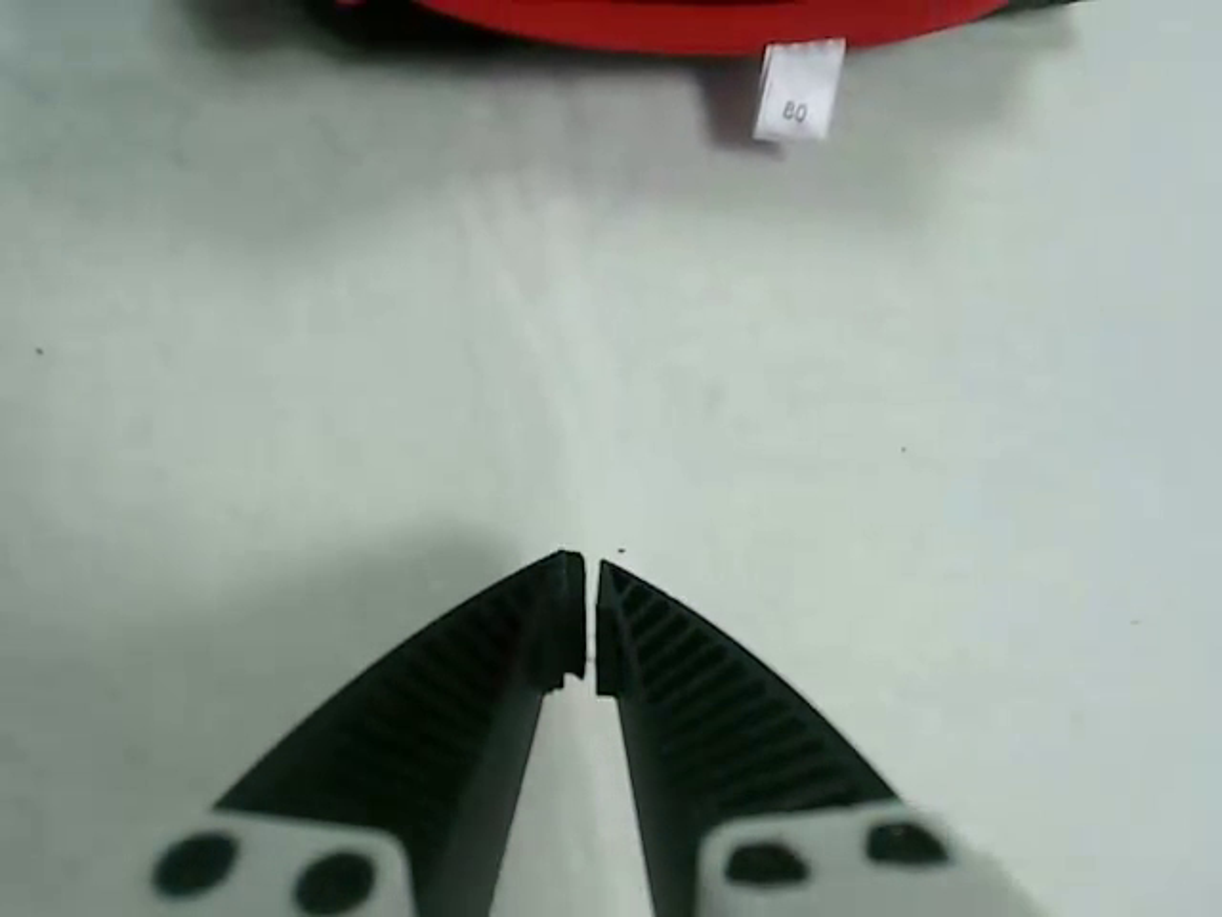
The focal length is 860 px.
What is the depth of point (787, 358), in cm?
15.7
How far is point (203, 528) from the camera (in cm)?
13.4
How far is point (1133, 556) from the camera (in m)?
0.164
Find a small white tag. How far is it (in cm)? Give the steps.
Location: (795, 92)
Opposite edges: (758, 84), (836, 94)
Size in pixels = √((836 − 758)² + (94 − 84)²) = 79 px
True size ≈ 1.5 cm
Distance from the camera = focal length × true size / size in pixels = 860 × 1.5 / 79 = 16.3 cm
